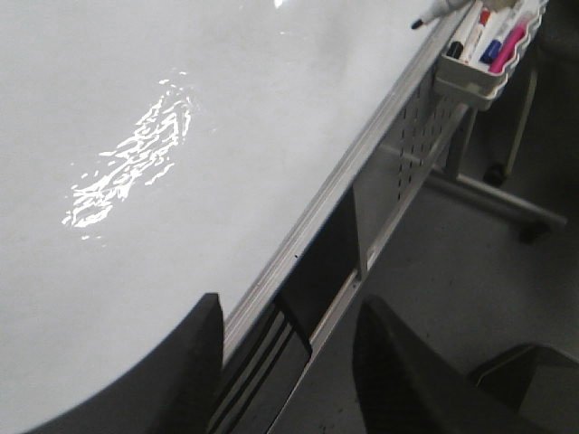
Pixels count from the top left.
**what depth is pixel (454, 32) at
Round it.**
0.41 m

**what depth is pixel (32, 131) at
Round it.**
0.25 m

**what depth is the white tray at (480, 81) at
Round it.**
0.58 m

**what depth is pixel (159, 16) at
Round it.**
0.28 m

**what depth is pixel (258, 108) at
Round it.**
0.32 m

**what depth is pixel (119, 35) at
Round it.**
0.27 m

